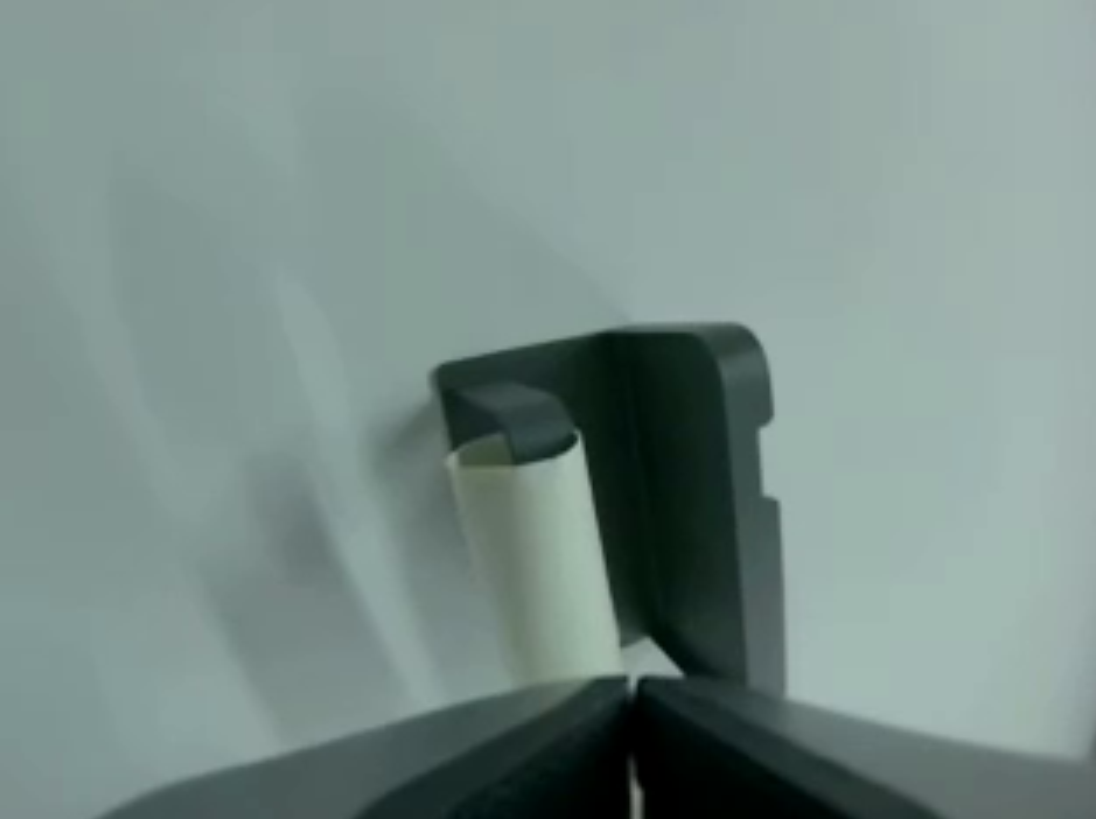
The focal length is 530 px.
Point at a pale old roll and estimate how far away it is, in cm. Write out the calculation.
Location: (537, 554)
Opposite edges: (477, 569), (601, 546)
Span in pixels = √((601 - 477)² + (569 - 546)²) = 126 px
Actual span ≈ 3.8 cm
Distance = focal length · actual span / span in pixels = 530 · 3.8 / 126 = 16.0 cm
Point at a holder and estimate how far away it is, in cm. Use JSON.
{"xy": [688, 474], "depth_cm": 19.8}
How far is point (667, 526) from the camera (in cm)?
22.7
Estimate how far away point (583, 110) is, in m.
0.213
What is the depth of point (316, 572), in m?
0.203
